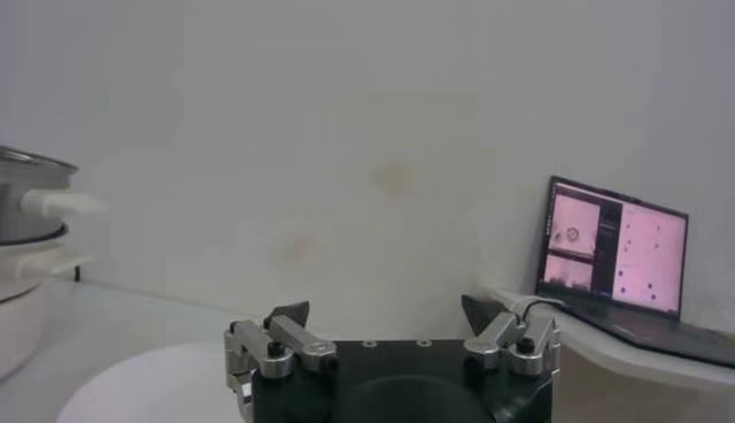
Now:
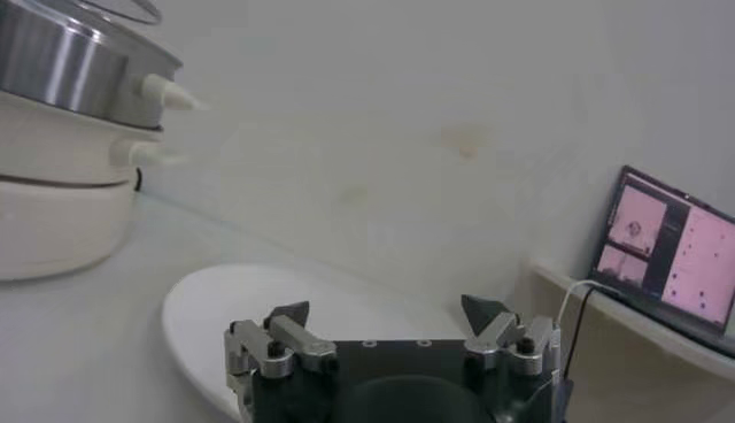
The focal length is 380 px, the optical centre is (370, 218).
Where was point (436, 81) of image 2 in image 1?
[355, 128]
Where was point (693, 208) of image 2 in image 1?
[625, 205]
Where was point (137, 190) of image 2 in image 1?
[77, 281]
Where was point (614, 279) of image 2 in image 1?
[563, 287]
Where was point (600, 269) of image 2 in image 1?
[546, 280]
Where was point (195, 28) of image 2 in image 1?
[115, 116]
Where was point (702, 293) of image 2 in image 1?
[650, 285]
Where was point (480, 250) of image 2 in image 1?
[428, 280]
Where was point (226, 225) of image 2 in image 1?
[172, 300]
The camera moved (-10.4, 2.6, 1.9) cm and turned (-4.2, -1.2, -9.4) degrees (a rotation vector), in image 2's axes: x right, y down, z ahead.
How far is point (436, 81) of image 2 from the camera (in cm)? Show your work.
In image 1: (355, 128)
Lens distortion: small
With the camera's turn undone = (355, 128) rotated by (4.2, 1.2, 9.4) degrees = (380, 98)
Disparity in x = 380 - 436 = -56 px
Pixels from centre = 380 - 370 = 10 px
Depth = (focal length * move right - pixels from centre * move ahead) / disparity = (380 * (-10.4) - 10 * 1.9) / (-56) = (-3952 - 19) / (-56) = -3971 / (-56) = 70.9 cm
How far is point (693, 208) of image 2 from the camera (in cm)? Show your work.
In image 1: (625, 205)
Lens distortion: small
With the camera's turn undone = (625, 205) rotated by (4.2, 1.2, 9.4) degrees = (638, 220)
Disparity in x = 638 - 693 = -55 px
Pixels from centre = 638 - 370 = 268 px
Depth = (focal length * move right - pixels from centre * move ahead) / disparity = (380 * (-10.4) - 268 * 1.9) / (-55) = (-3952 - 509.2) / (-55) = -4461.2 / (-55) = 81.1 cm
